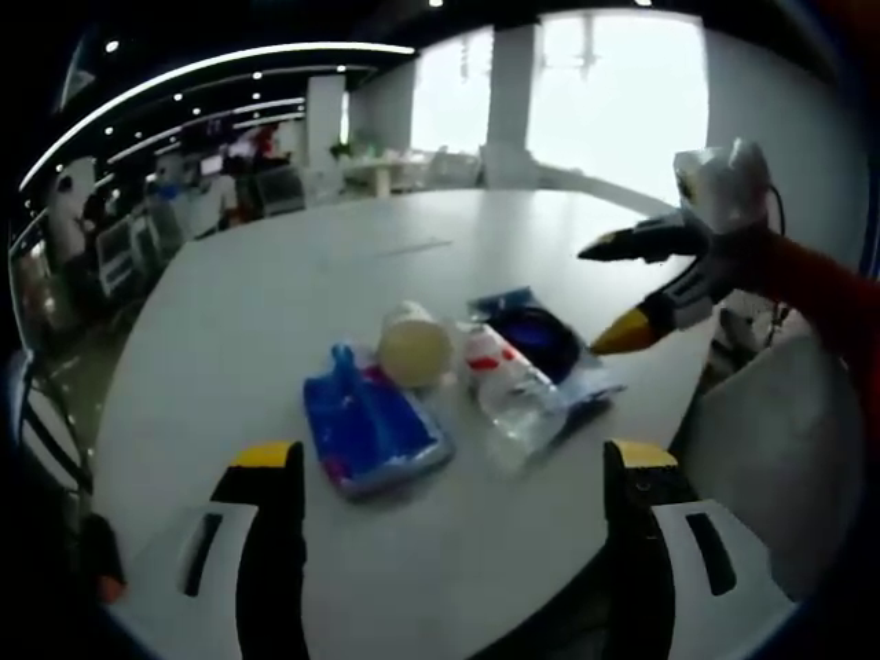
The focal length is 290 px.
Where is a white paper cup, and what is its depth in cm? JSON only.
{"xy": [414, 354], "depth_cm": 26.8}
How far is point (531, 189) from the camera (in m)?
1.656
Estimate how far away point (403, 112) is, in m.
3.818
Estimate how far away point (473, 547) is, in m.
0.160
